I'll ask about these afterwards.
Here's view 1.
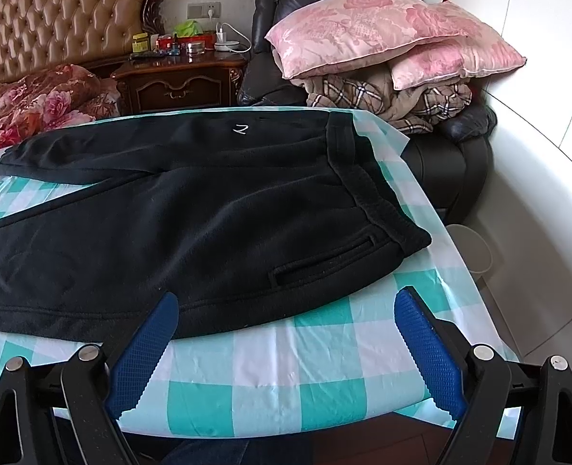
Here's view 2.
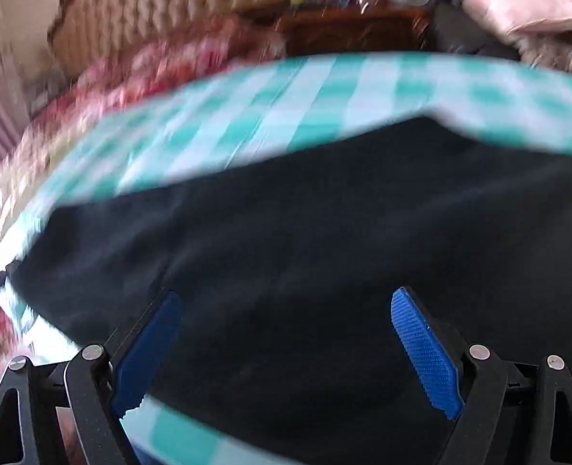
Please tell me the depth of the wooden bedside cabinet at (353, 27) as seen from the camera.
33.1 inches

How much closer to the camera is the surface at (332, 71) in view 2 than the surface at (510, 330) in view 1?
13.9 inches

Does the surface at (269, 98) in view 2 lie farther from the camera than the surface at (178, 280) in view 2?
yes

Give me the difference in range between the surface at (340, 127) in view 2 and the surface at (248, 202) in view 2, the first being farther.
2.4 inches

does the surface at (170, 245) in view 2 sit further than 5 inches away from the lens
yes

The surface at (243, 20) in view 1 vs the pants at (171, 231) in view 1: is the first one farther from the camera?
yes

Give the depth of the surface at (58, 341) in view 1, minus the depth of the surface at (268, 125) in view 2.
-6.4 inches

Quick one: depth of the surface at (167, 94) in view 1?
41.7 inches

